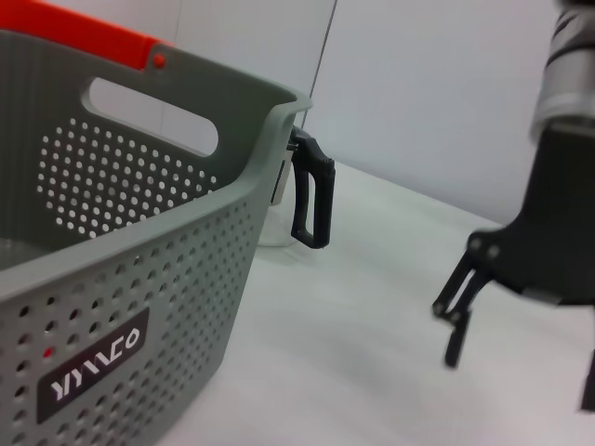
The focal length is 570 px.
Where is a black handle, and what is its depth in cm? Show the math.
Pixel: (309, 158)
Endpoints: (311, 138), (315, 248)
Size in pixels = √((315 − 311)² + (248 − 138)²) = 110 px
Actual size ≈ 10.9 cm
Depth = focal length × actual size ÷ size in pixels = 570 × 10.9 ÷ 110 = 56.5 cm
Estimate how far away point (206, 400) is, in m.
0.36
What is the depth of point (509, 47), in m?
0.83
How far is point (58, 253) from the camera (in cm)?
17.3
